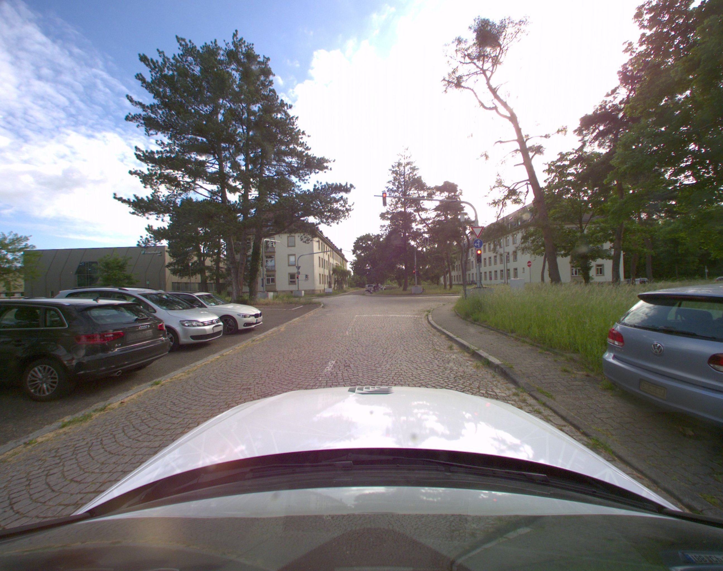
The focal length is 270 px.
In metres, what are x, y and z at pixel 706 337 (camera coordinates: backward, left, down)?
(-2.33, -2.93, 0.45)

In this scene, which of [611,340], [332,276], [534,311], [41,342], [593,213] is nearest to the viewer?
[611,340]

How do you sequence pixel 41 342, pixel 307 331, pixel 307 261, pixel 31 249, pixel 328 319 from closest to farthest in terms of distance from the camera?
1. pixel 41 342
2. pixel 307 331
3. pixel 328 319
4. pixel 31 249
5. pixel 307 261

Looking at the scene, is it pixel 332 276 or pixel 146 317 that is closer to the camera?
pixel 146 317

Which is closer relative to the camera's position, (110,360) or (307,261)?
(110,360)

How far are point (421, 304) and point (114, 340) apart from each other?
1874cm

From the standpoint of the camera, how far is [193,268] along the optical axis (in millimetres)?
41317

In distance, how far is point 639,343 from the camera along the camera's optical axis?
284 cm

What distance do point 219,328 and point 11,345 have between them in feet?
12.8

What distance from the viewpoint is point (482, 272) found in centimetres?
7164

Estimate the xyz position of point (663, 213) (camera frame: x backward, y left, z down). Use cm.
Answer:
(-3402, -3736, -879)

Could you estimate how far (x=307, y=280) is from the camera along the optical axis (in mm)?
50445

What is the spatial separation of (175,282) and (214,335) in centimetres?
5734

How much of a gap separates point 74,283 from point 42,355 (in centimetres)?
6962

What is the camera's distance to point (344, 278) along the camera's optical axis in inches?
2739

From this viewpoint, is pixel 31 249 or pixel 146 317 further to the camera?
pixel 31 249

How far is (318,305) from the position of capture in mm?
21660

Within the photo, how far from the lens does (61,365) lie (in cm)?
395

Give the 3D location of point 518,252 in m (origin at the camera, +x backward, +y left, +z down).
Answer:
(-19.08, -10.73, -2.16)

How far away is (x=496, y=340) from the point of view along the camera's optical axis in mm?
6775

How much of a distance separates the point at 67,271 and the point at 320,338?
70.7 m

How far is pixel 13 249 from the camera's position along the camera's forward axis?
29.8m

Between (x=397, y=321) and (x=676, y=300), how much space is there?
8984mm
